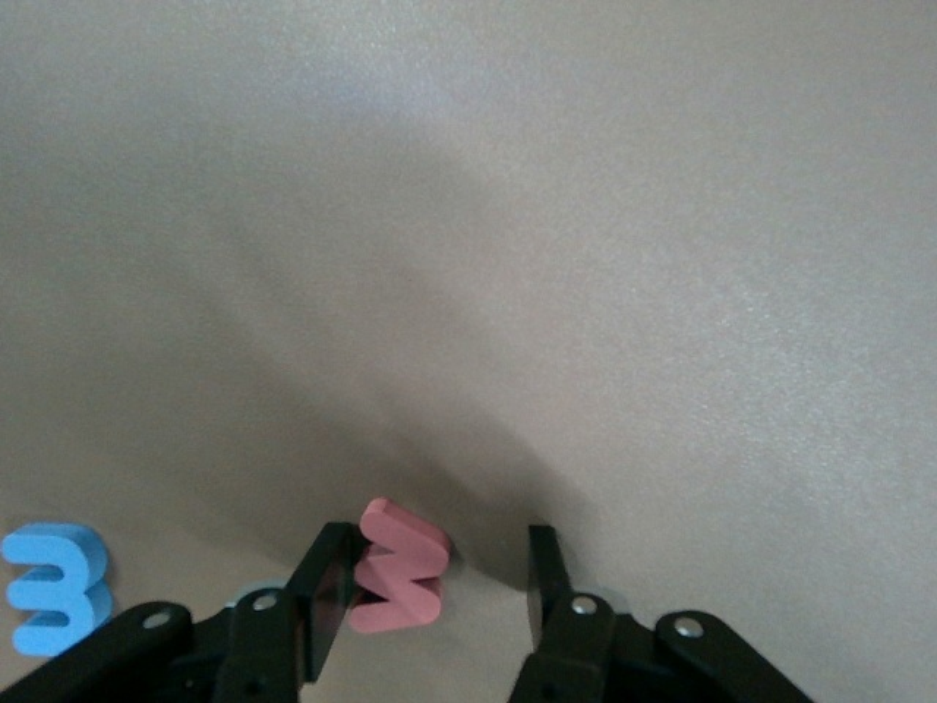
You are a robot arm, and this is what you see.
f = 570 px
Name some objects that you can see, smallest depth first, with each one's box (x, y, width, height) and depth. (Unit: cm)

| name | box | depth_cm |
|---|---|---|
| pink foam number | [350, 498, 101, 135] | 14.5 |
| blue foam number | [1, 523, 112, 133] | 15.3 |

